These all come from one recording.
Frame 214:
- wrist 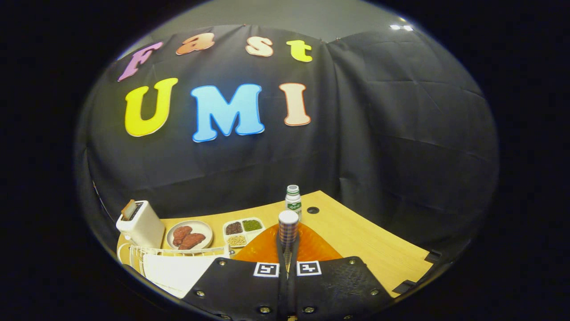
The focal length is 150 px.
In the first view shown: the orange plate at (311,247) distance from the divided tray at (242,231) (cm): 44.4
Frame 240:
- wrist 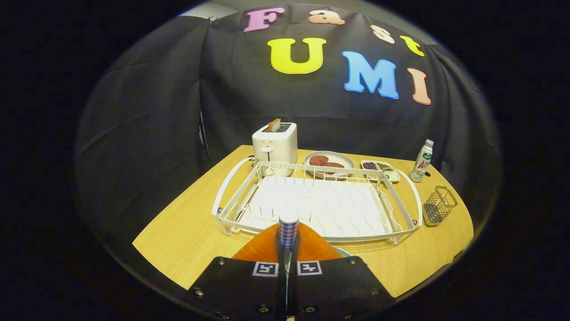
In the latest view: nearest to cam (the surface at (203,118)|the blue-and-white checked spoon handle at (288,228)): blue-and-white checked spoon handle at (288,228)
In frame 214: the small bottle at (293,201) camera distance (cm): 41.7
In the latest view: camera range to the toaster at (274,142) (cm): 40.9
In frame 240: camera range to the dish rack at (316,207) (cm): 34.6
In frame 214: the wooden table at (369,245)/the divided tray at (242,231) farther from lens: divided tray
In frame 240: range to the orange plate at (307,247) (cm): 9.3
